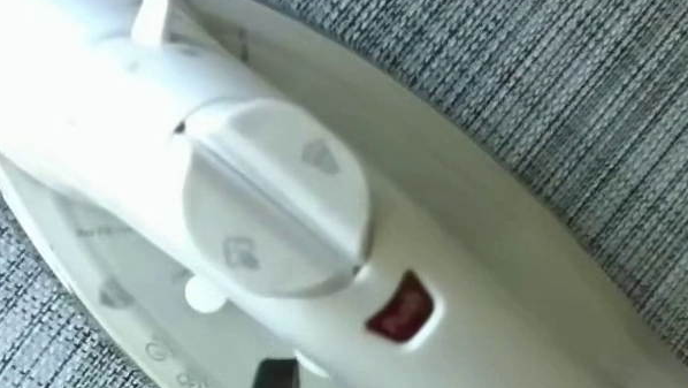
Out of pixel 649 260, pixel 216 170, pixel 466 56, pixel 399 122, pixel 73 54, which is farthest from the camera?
pixel 649 260

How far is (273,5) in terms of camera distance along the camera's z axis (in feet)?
0.815

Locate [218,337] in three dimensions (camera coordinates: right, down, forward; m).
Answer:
(-0.031, 0.036, 0.210)

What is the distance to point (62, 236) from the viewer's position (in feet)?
0.672

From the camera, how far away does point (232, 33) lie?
0.211 m

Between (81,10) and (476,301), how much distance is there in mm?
92

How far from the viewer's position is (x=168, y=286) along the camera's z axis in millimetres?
207

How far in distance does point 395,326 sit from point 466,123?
0.141 metres

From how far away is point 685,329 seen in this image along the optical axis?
0.290 meters

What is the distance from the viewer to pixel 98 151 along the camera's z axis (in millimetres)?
146

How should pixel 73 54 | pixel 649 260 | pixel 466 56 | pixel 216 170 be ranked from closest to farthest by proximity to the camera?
pixel 216 170
pixel 73 54
pixel 466 56
pixel 649 260

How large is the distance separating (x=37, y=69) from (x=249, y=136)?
0.180 feet

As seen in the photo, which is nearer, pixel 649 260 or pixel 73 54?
pixel 73 54

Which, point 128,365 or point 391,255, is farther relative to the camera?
point 128,365

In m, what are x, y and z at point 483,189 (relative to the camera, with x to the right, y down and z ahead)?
(0.039, -0.001, 0.235)

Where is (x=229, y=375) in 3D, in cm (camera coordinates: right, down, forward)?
(-2.9, 4.6, 21.3)

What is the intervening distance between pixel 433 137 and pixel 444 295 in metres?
0.102

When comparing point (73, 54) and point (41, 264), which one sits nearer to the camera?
point (73, 54)

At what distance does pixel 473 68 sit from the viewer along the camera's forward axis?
26.5cm

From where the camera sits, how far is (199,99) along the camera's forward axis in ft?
0.446

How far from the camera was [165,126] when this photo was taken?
5.31 inches
